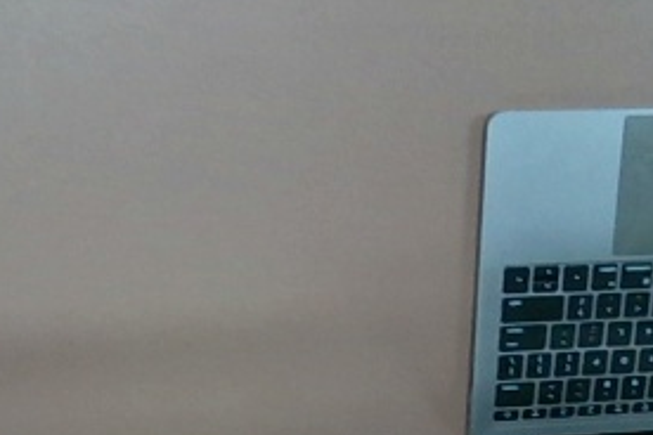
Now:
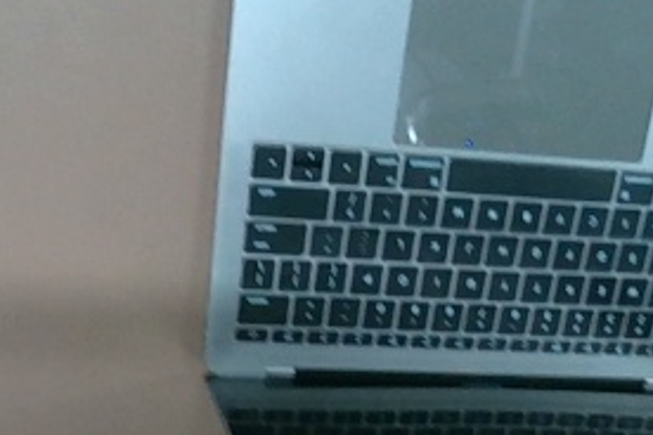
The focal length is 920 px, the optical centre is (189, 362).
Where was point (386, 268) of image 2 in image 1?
[611, 352]
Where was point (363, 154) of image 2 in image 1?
[589, 266]
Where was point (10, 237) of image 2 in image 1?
[317, 357]
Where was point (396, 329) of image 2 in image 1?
[620, 400]
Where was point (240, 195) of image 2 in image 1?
[494, 307]
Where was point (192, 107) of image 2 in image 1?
[454, 243]
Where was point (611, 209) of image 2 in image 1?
out of view
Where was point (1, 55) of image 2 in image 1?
[309, 220]
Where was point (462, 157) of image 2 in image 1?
out of view
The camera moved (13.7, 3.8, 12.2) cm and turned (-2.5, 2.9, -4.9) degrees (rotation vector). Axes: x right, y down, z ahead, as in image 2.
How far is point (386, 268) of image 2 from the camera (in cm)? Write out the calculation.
Same point in image 1: (611, 352)
Lens distortion: small
Without the rotation = (611, 352) rotated by (2.5, -2.9, 4.9) degrees = (557, 346)
Shift in x = 557 - 386 = 171 px
Pixels from centre = 557 - 189 = 368 px
Depth = (focal length * move right - pixels from centre * move ahead) / shift = (920 * 13.7 - 368 * 12.2) / 171 = (12604 - 4489.6) / 171 = 8114.4 / 171 = 47.5 cm
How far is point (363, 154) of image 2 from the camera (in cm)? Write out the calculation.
Same point in image 1: (589, 266)
Lens distortion: small
Without the rotation = (589, 266) rotated by (2.5, -2.9, 4.9) degrees = (545, 260)
Shift in x = 545 - 363 = 182 px
Pixels from centre = 545 - 189 = 356 px
Depth = (focal length * move right - pixels from centre * move ahead) / shift = (920 * 13.7 - 356 * 12.2) / 182 = (12604 - 4343.2) / 182 = 8260.8 / 182 = 45.4 cm
